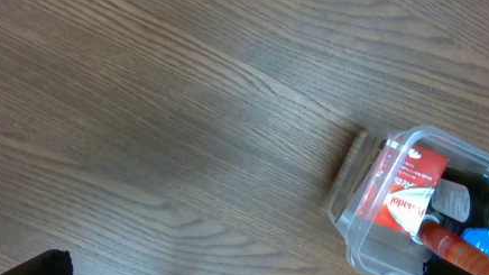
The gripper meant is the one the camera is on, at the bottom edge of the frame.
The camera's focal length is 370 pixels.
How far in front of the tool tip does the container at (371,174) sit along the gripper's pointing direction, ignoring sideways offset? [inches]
8.0 in or so.
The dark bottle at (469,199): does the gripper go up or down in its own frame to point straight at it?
Shift down.
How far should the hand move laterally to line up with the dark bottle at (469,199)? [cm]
Probably 20.7 cm right.
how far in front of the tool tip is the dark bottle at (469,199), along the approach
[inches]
About 8.1 in, forward only.
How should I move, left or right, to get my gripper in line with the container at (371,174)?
I'd say right.
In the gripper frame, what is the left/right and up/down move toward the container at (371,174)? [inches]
Go 4.4 in right and 3.7 in down.
